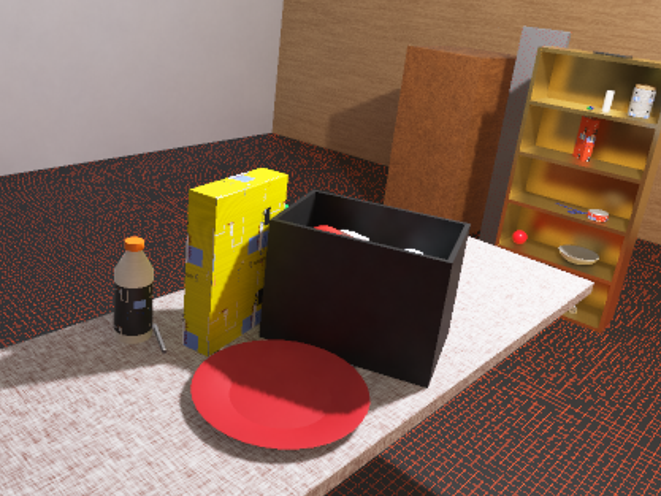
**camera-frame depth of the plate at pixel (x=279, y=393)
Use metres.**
0.961

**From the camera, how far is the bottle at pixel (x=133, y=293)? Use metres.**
1.006

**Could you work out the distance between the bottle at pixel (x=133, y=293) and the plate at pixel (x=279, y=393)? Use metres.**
0.282

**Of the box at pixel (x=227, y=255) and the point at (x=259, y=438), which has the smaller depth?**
point at (x=259, y=438)

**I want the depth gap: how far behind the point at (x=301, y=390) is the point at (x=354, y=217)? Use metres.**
0.208

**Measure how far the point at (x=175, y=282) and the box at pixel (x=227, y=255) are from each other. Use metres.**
1.913

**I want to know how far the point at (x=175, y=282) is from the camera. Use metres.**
2.826

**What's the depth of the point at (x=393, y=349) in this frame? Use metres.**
1.026

